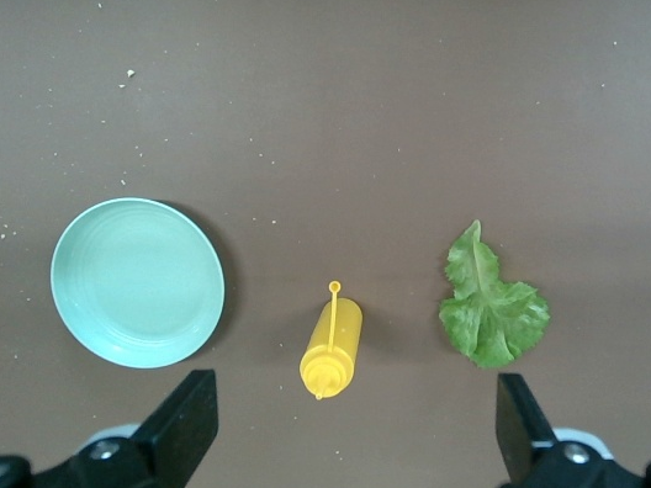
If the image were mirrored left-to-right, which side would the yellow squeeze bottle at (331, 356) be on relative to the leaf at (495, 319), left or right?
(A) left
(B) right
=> (B) right
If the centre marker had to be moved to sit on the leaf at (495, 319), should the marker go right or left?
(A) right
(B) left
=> (A) right
